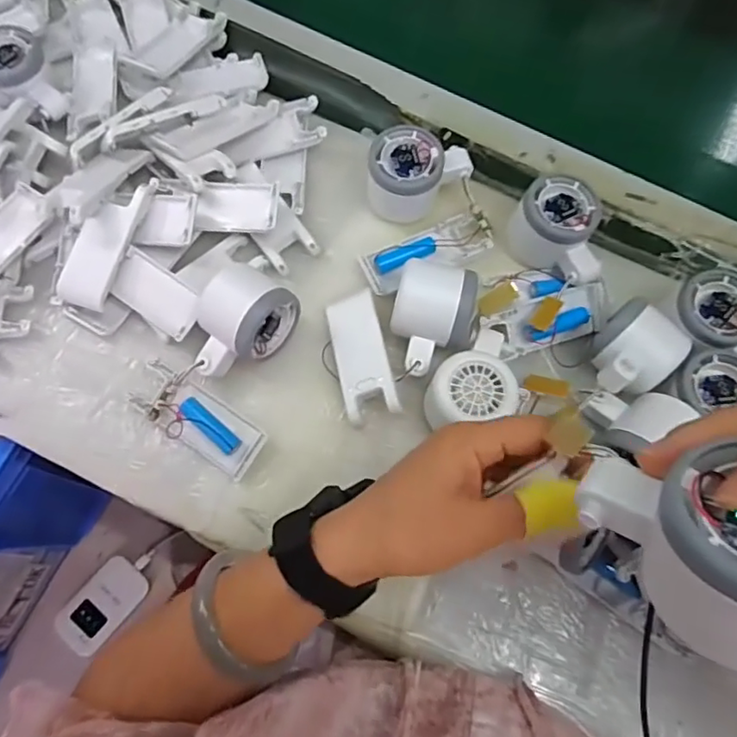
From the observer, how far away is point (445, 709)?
0.310 meters

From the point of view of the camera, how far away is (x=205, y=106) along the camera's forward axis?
469 mm

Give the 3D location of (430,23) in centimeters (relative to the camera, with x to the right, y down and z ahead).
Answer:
(13.5, -75.1, 124.1)

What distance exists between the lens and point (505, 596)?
0.398 meters

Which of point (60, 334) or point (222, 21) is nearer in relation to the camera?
point (60, 334)

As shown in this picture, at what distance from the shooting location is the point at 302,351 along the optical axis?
43.8 cm

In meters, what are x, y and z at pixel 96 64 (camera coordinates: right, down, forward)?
(-0.239, -0.268, 0.500)

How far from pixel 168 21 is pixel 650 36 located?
3.097ft

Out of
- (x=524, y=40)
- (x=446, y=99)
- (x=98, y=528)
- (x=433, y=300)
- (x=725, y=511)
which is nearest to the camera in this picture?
(x=725, y=511)

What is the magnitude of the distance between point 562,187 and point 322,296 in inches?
7.97

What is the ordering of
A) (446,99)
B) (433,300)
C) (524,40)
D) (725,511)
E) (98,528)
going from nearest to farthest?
(725,511) → (433,300) → (446,99) → (98,528) → (524,40)

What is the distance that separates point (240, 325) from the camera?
1.270ft

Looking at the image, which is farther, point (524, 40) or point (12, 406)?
point (524, 40)

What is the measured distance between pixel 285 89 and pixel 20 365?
320 mm

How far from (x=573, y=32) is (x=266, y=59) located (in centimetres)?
89.9

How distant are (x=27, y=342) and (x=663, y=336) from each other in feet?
1.536

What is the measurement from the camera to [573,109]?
1.205 m

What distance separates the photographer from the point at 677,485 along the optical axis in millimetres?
183

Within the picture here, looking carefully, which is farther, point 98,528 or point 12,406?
point 98,528

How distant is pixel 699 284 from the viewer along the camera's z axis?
42.5 centimetres

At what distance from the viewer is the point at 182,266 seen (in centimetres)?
45.2

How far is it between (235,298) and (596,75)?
108.8 cm

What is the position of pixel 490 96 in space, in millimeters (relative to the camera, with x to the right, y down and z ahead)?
(274, -610, 1280)
